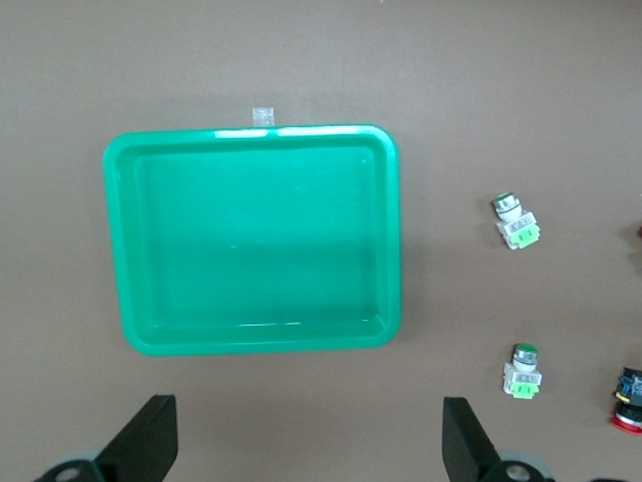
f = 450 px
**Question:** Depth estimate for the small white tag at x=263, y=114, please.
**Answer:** ~530mm

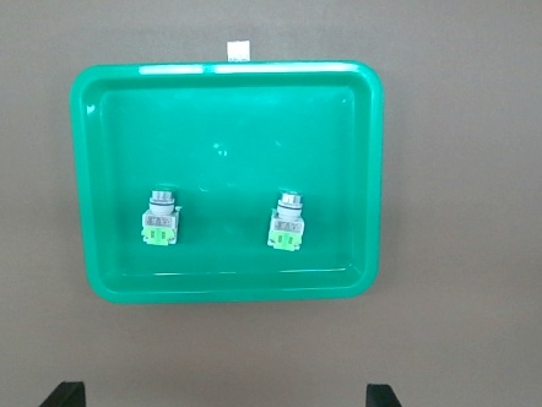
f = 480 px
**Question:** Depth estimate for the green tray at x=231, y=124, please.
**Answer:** ~538mm

